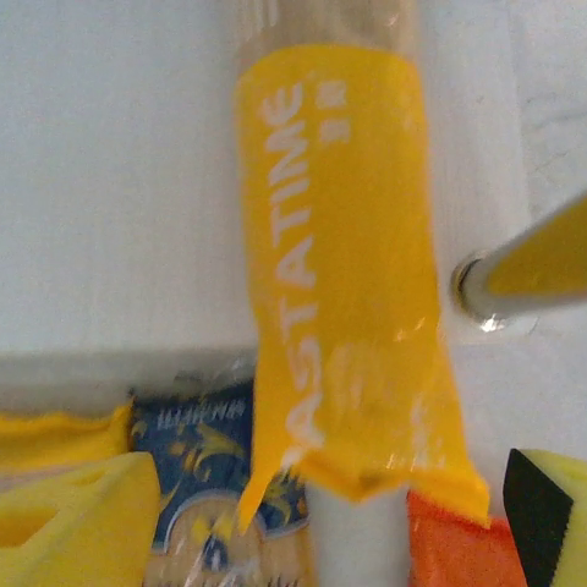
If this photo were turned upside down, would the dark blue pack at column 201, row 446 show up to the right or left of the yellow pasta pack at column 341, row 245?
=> Right.
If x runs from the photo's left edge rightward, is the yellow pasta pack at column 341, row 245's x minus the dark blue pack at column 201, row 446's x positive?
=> Yes.
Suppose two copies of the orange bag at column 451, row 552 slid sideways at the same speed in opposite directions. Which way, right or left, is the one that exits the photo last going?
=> Left.
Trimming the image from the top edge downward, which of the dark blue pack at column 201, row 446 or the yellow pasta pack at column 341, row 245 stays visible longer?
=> The dark blue pack.
